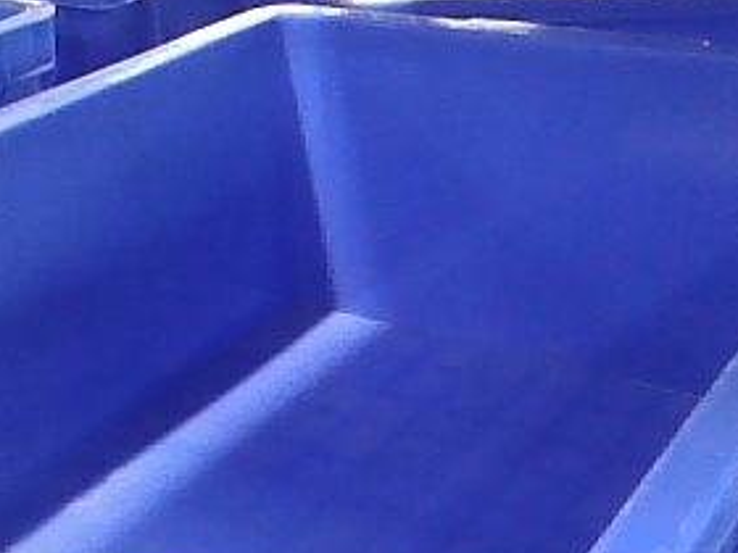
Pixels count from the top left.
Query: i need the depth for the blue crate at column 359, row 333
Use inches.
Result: approx. 28 in
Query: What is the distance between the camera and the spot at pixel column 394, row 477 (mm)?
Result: approx. 574 mm
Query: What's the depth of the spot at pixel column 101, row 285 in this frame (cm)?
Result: approx. 60 cm
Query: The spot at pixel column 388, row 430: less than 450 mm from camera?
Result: nope
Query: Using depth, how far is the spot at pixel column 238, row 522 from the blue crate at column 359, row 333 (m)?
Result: approx. 0.18 m
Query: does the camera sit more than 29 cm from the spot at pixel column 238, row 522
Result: yep
